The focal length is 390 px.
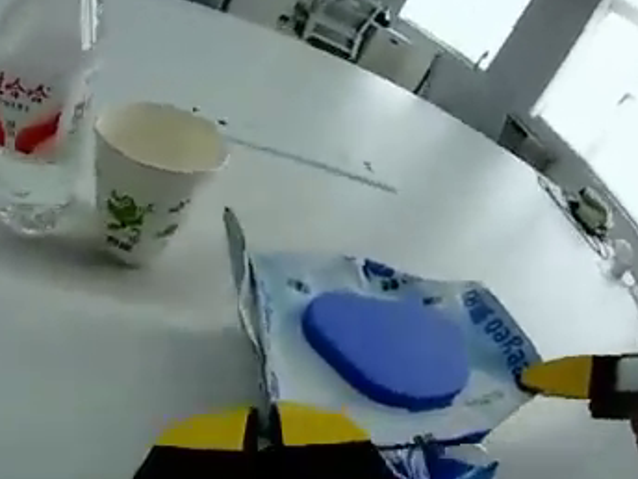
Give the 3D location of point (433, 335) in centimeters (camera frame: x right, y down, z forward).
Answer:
(6.5, 5.3, 20.9)

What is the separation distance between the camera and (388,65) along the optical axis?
126.77 inches

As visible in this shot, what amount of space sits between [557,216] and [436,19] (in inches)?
126.81

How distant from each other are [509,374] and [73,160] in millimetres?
282

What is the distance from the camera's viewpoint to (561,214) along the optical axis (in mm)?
1111

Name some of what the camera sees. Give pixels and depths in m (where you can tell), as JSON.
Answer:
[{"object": "paper cup", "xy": [143, 179], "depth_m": 0.172}, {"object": "water bottle", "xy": [45, 88]}]

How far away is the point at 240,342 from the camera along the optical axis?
0.736 ft

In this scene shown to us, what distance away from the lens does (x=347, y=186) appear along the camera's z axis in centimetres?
43.4

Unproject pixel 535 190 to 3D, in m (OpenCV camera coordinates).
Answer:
(0.703, -0.151, 1.122)

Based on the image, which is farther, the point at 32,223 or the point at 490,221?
the point at 490,221

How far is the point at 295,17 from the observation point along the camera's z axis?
2876 millimetres

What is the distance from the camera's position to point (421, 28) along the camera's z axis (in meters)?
3.578

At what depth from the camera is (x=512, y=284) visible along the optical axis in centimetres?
49.3

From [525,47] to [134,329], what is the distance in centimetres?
327.4

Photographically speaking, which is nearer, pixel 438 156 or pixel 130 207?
pixel 130 207

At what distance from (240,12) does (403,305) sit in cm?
305.6

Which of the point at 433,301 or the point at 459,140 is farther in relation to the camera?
the point at 459,140

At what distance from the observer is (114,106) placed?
184 mm
